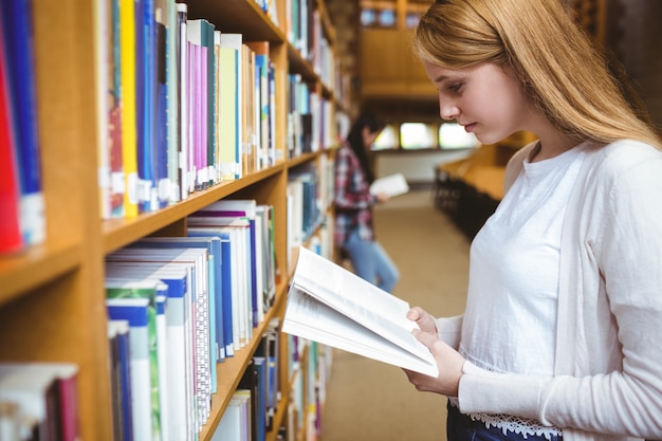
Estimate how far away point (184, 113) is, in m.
0.915
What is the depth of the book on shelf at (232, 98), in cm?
125.6
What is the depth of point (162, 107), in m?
0.812
